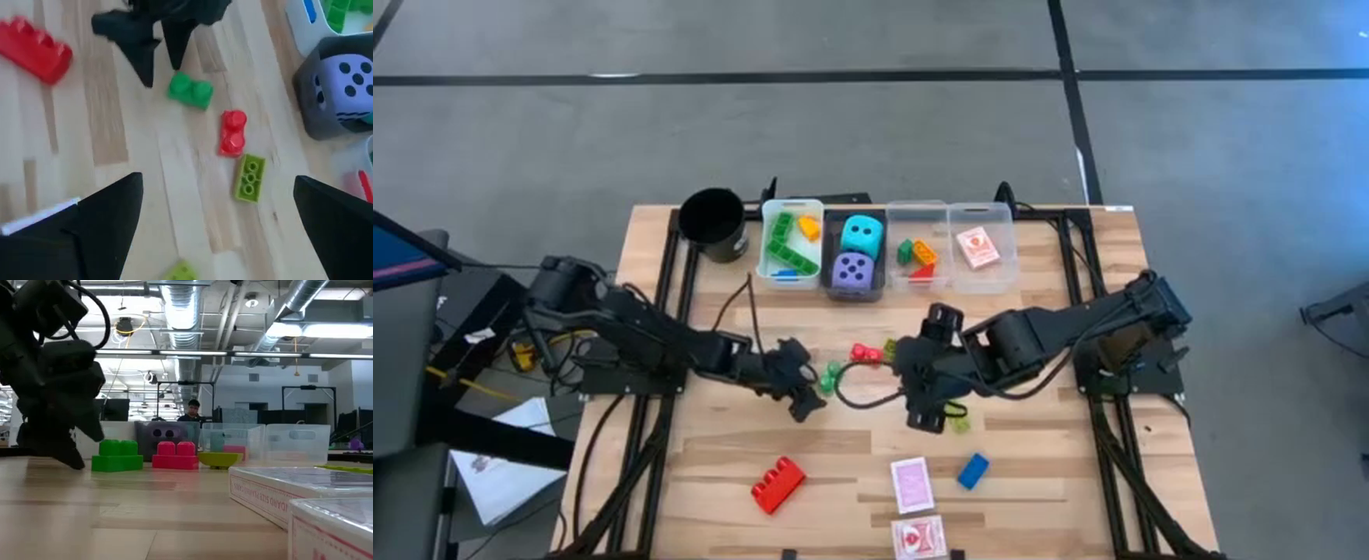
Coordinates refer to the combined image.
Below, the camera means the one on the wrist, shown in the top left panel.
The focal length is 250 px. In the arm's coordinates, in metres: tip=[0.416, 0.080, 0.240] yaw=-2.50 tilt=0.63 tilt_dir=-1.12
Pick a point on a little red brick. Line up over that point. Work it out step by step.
Little red brick: pixel (232, 133)
Going straight down, the gripper lands at: (179, 200)
Offset right in the picture: about 0.069 m
Offset up in the picture: about 0.089 m
Picture right, in the arm's axes = (cos(yaw), sin(yaw)) = (cos(-2.50), sin(-2.50)) = (-0.801, -0.598)
Picture up, in the arm's axes = (-sin(yaw), cos(yaw)) = (0.598, -0.801)
Move = offset right * picture right + offset up * picture up = 0.069 * (-0.801, -0.598) + 0.089 * (0.598, -0.801) = (-0.002, -0.113) m
Goal = tip + move = (0.416, 0.080) + (-0.002, -0.113) = (0.414, -0.033) m
Length of the move = sqrt((-0.002)^2 + (-0.113)^2) = 0.113 m
Lined up already (within 0.02 m)? 0.113 >= 0.02, so no
